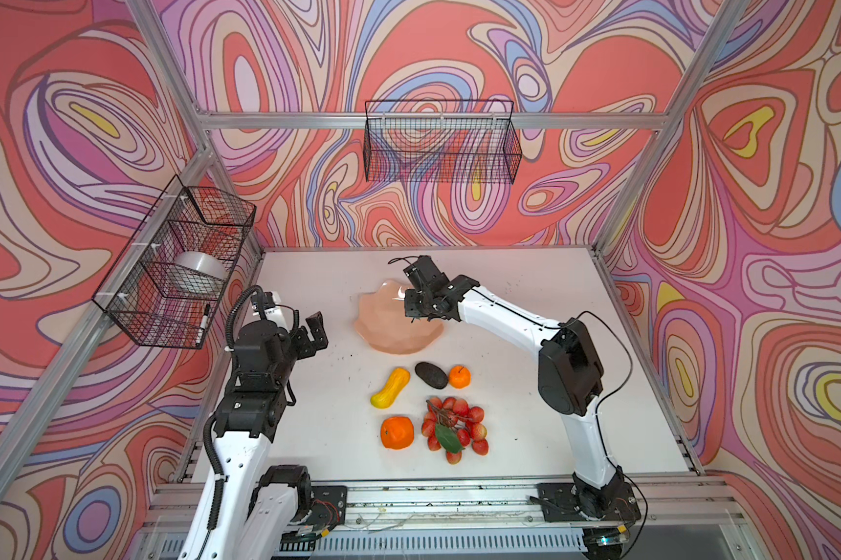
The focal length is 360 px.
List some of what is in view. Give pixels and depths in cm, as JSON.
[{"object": "silver tape roll", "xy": [209, 264], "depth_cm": 75.6}, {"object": "red fake grape bunch", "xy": [450, 424], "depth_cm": 81.6}]
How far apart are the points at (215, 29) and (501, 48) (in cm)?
64.1
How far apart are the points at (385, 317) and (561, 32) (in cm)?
82.0
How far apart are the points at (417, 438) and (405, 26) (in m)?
0.934
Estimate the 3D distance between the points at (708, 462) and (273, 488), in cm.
95.0
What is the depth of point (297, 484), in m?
0.641
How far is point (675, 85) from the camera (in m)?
0.877
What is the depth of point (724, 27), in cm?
76.1
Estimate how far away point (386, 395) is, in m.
0.863
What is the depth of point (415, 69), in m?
0.865
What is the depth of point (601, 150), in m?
1.025
